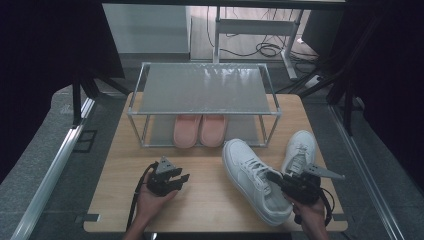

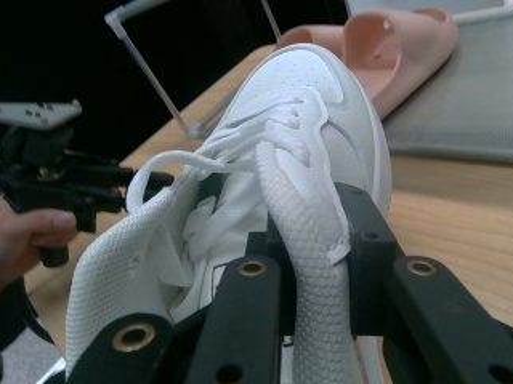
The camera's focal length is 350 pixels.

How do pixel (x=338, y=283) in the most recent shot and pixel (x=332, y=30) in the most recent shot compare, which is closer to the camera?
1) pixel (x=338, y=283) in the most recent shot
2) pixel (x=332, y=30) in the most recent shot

1

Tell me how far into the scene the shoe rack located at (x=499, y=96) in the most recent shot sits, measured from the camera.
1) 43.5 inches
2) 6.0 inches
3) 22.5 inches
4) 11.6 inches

4

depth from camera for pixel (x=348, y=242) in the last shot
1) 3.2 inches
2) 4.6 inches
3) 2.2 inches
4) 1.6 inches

1

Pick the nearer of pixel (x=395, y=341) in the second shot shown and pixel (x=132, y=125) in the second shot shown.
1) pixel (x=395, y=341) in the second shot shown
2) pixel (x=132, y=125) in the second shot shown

1

